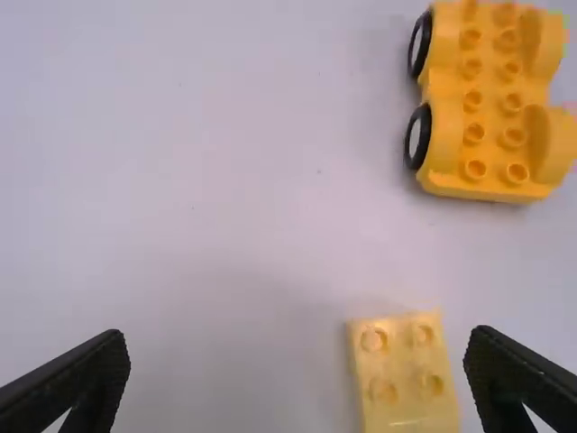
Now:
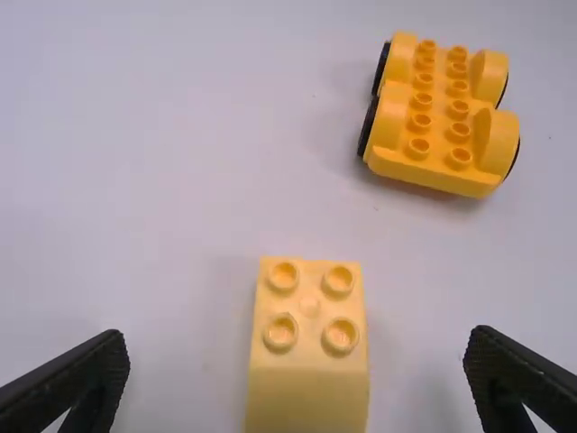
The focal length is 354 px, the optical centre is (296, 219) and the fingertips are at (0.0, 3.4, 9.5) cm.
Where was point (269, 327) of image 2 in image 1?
[373, 388]
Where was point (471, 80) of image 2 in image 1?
[523, 57]
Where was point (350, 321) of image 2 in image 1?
[438, 377]
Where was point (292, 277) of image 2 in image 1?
[381, 338]
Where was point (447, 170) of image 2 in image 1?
[503, 188]
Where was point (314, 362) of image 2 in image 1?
[414, 413]
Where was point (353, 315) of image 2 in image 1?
[439, 367]
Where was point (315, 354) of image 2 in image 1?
[414, 407]
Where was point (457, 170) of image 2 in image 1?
[513, 187]
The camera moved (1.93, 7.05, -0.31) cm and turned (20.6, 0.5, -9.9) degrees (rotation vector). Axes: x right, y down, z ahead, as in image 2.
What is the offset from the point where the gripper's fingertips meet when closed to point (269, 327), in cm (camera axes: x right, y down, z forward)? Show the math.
In image 1: (373, 388)
Lens distortion: small
With the camera's turn undone = (373, 388) rotated by (-20.6, -0.5, 9.9) degrees = (340, 602)
Shift in y = 602 - 327 = 275 px
Pixels from centre = 602 - 219 = 383 px
Depth = (focal length · move down - pixels from centre · move ahead) / shift = (354 · 7.05 - 383 · (-0.31)) / 275 = (2495.7 - (-118.73)) / 275 = 2614.43 / 275 = 9.5 cm
Right of the camera = (x - centre x) · depth / focal length = (269 - 296) · 9.5 / 354 = -0.7 cm
Down from the camera = (y - centre y) · depth / focal length = (327 - 219) · 9.5 / 354 = 2.9 cm
From the fingertips = (right, down, depth) - fingertips = (-0.7, 2.9, 9.5) - (0.0, 3.4, 9.5) = (-0.7, -0.5, 0.0) cm
Would closing now pinch that exact spot? yes
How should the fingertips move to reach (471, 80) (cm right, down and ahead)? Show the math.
In image 1: (523, 57)
Lens distortion: small
With the camera's turn undone = (523, 57) rotated by (-20.6, -0.5, 9.9) degrees = (515, 231)
Shift in y = 231 - 80 = 151 px
Pixels from centre = 231 - 219 = 12 px
Depth = (focal length · move down - pixels from centre · move ahead) / shift = (354 · 7.05 - 12 · (-0.31)) / 151 = (2495.7 - (-3.72)) / 151 = 2499.42 / 151 = 16.6 cm
Right of the camera = (x - centre x) · depth / focal length = (471 - 296) · 16.6 / 354 = 8.2 cm
Down from the camera = (y - centre y) · depth / focal length = (80 - 219) · 16.6 / 354 = -6.5 cm
From the fingertips = (right, down, depth) - fingertips = (8.2, -6.5, 16.6) - (0.0, 3.4, 9.5) = (8.2, -9.9, 7.1) cm
Would closing now pinch that exact spot? no
